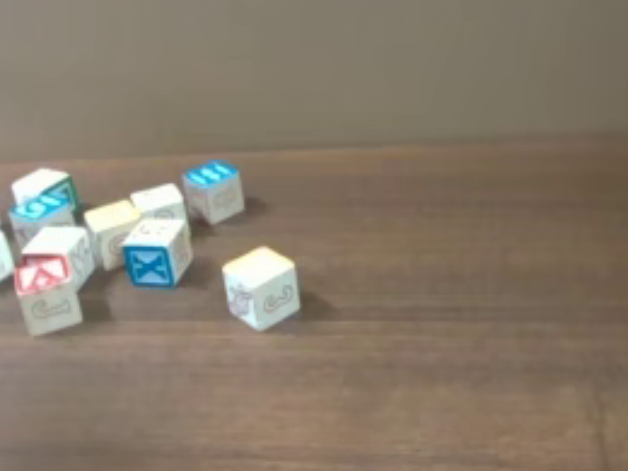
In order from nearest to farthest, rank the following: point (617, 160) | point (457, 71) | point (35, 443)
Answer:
point (35, 443), point (617, 160), point (457, 71)

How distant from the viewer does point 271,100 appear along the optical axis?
623 millimetres

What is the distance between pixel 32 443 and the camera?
372 mm

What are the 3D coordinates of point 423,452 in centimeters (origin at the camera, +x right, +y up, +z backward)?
(4.7, -9.2, -34.0)

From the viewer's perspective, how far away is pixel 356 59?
0.595 meters

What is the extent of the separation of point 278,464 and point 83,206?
308 millimetres

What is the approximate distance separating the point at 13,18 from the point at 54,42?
0.036 metres

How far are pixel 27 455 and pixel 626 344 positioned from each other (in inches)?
11.29

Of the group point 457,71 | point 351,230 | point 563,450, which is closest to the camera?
point 563,450

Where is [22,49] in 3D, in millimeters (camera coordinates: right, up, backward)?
(-234, 150, -625)

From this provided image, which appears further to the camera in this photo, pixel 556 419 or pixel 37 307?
pixel 37 307

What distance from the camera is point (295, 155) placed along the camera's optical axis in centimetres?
62.1

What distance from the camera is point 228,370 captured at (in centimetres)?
40.0

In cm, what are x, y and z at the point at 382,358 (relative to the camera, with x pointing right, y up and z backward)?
(3.4, -6.1, -39.7)

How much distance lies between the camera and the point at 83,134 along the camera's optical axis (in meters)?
0.661

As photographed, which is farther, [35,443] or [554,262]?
[554,262]

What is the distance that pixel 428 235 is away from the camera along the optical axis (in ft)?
1.623

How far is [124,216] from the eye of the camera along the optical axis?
49.6 centimetres

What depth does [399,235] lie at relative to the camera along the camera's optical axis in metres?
0.499

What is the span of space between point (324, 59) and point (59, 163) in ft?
0.804

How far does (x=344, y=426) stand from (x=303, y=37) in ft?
1.089

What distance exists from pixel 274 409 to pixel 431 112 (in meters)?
0.317

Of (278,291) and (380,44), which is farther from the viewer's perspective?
(380,44)
